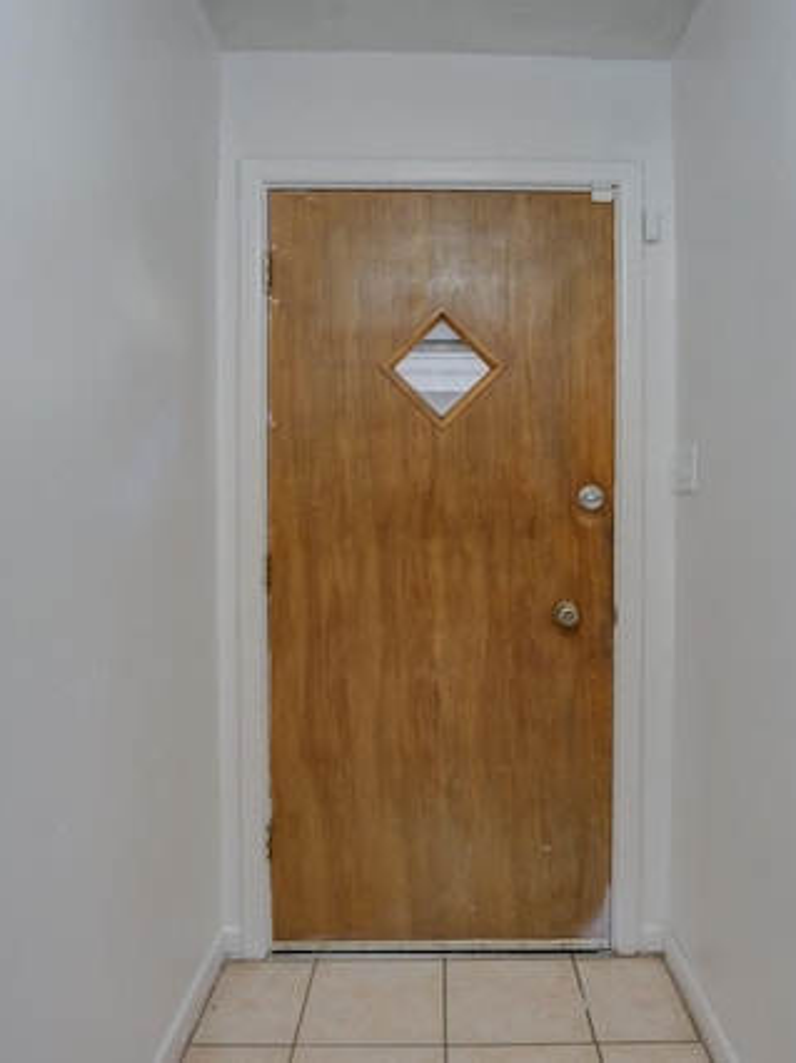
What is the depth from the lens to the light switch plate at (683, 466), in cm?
191.7
